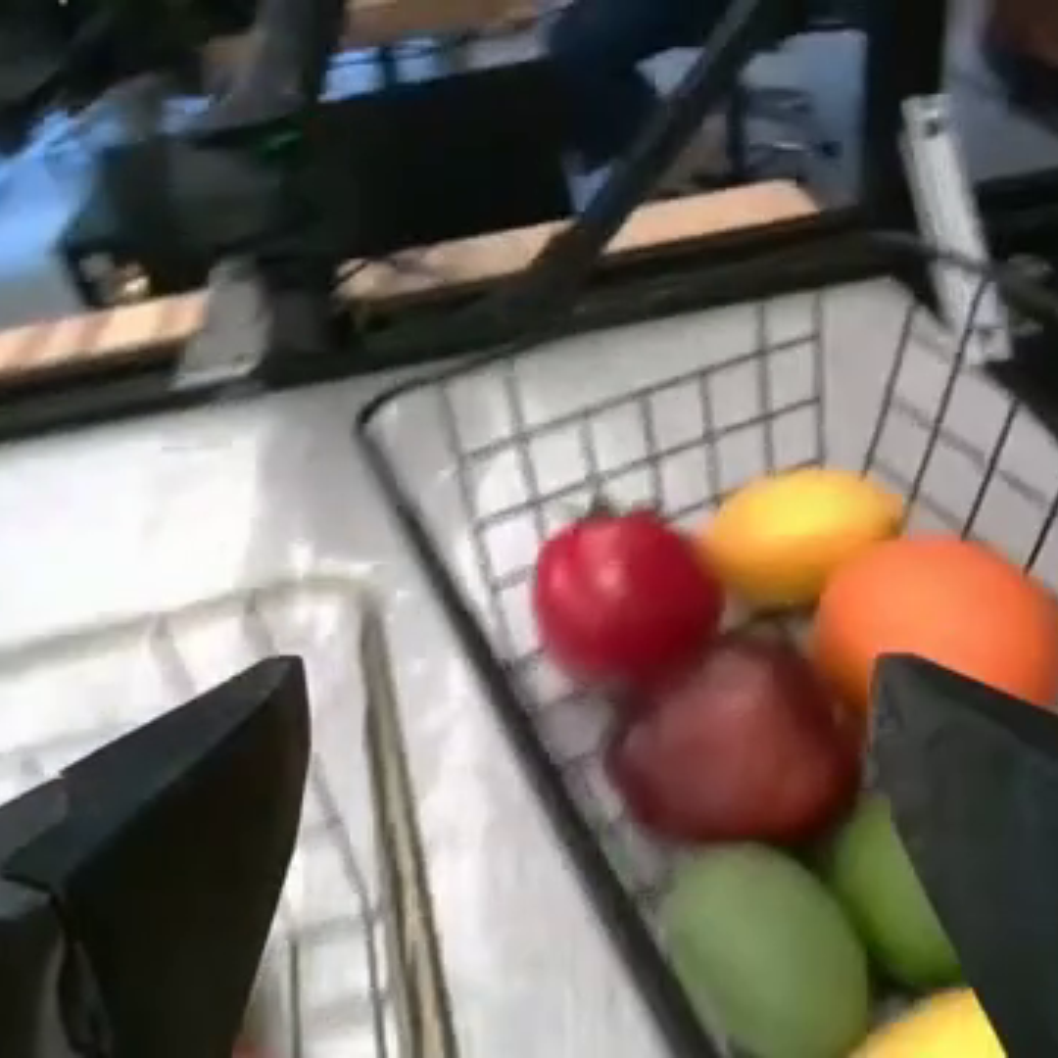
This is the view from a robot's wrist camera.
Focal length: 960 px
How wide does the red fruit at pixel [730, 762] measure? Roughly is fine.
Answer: approximately 66 millimetres
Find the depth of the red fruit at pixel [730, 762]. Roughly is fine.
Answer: approximately 278 millimetres
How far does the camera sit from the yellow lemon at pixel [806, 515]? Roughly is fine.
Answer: approximately 365 millimetres
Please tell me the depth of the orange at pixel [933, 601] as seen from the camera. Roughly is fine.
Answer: approximately 290 millimetres
